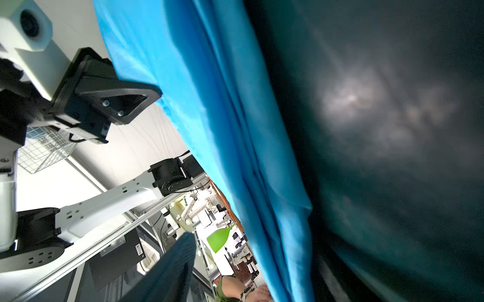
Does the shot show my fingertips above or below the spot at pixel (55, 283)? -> above
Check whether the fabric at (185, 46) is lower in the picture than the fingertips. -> no
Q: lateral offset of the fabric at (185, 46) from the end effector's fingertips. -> left 19 millimeters
